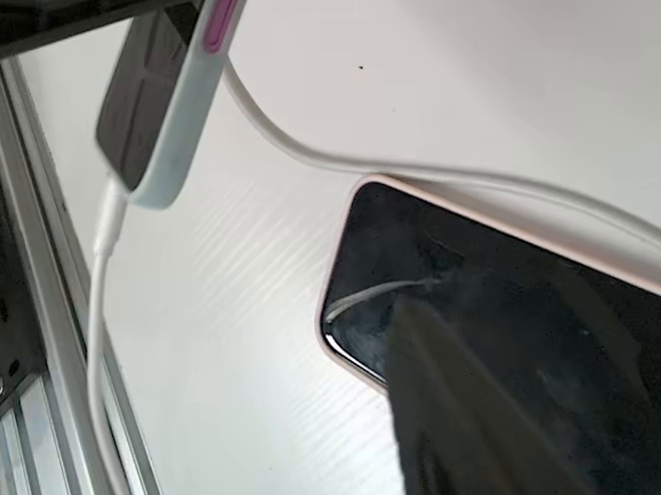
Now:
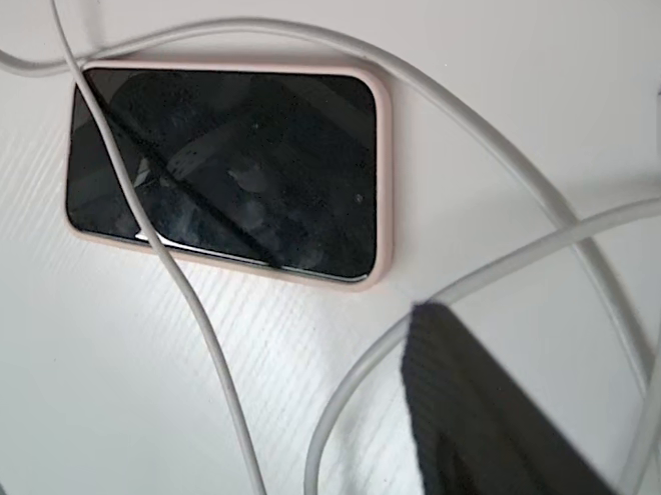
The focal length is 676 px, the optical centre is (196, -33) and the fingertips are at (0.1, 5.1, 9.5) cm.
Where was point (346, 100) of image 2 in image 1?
out of view
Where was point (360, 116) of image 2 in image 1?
out of view
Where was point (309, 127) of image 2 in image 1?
out of view
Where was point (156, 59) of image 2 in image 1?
[458, 201]
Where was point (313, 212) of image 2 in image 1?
[652, 471]
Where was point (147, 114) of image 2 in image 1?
[439, 258]
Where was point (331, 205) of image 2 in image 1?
out of view
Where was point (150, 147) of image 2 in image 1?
[435, 295]
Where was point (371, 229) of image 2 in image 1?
out of view
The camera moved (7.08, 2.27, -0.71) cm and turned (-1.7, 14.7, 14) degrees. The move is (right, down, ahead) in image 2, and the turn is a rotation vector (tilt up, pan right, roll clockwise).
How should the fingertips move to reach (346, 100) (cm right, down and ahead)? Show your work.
Same point in image 1: out of view, so can't triangulate
Depth ≈ 25.8 cm
Right of the camera ≈ 5.7 cm
Down from the camera ≈ 4.7 cm
Offset = (right, down, depth) − fingertips = (5.7, 4.7, 25.8) − (0.1, 5.1, 9.5) = (5.6, -0.4, 16.3) cm
Between the fingers? no
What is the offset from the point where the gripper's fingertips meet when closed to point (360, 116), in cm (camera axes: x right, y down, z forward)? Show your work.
Same point in image 1: out of view, so can't triangulate
Depth ≈ 25.4 cm
Right of the camera ≈ 6.2 cm
Down from the camera ≈ 5.2 cm
Offset = (right, down, depth) − fingertips = (6.2, 5.2, 25.4) − (0.1, 5.1, 9.5) = (6.1, 0.1, 15.9) cm
Between the fingers? no
